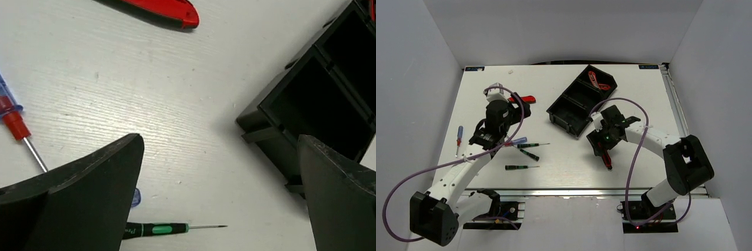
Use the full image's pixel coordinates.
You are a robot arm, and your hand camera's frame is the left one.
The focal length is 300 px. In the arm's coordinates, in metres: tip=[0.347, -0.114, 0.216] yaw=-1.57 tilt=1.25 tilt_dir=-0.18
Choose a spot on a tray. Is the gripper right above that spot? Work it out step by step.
Tray: at (260, 122)
Going straight down, the gripper lands at: (134, 175)
Gap right in the picture ≈ 0.120 m
Gap up in the picture ≈ 0.060 m
Picture right, in the arm's axes = (cos(yaw), sin(yaw)) = (cos(-1.57), sin(-1.57)) = (0.001, -1.000)
Picture up, in the arm's axes = (-sin(yaw), cos(yaw)) = (1.000, 0.001)
Move = gap right × picture right + gap up × picture up = 0.120 × (0.001, -1.000) + 0.060 × (1.000, 0.001) = (0.060, -0.120) m
Target = tip + move = (0.347, -0.114) + (0.060, -0.120) = (0.407, -0.234) m
Distance to move = √(0.060² + (-0.120)²) = 0.134 m
Lined up (within 0.02 m)? 0.134 ≥ 0.02, so no
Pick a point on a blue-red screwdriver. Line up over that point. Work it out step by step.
Blue-red screwdriver: at (9, 113)
Going straight down, the gripper lands at: (134, 175)
Gap right in the picture ≈ -0.120 m
Gap up in the picture ≈ 0.047 m
Picture right, in the arm's axes = (cos(yaw), sin(yaw)) = (cos(-1.57), sin(-1.57)) = (0.001, -1.000)
Picture up, in the arm's axes = (-sin(yaw), cos(yaw)) = (1.000, 0.001)
Move = gap right × picture right + gap up × picture up = -0.120 × (0.001, -1.000) + 0.047 × (1.000, 0.001) = (0.047, 0.120) m
Target = tip + move = (0.347, -0.114) + (0.047, 0.120) = (0.394, 0.006) m
Distance to move = √(0.047² + 0.120²) = 0.129 m
Lined up already (within 0.02 m)? 0.129 ≥ 0.02, so no
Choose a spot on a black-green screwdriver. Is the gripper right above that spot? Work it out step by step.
Black-green screwdriver: at (162, 230)
Going straight down, the gripper lands at: (134, 175)
Gap right in the picture ≈ 0.032 m
Gap up in the picture ≈ -0.055 m
Picture right, in the arm's axes = (cos(yaw), sin(yaw)) = (cos(-1.57), sin(-1.57)) = (0.001, -1.000)
Picture up, in the arm's axes = (-sin(yaw), cos(yaw)) = (1.000, 0.001)
Move = gap right × picture right + gap up × picture up = 0.032 × (0.001, -1.000) + (-0.055) × (1.000, 0.001) = (-0.055, -0.032) m
Target = tip + move = (0.347, -0.114) + (-0.055, -0.032) = (0.292, -0.146) m
Distance to move = √((-0.055)² + (-0.032)²) = 0.064 m
Lined up (within 0.02 m)? 0.064 ≥ 0.02, so no
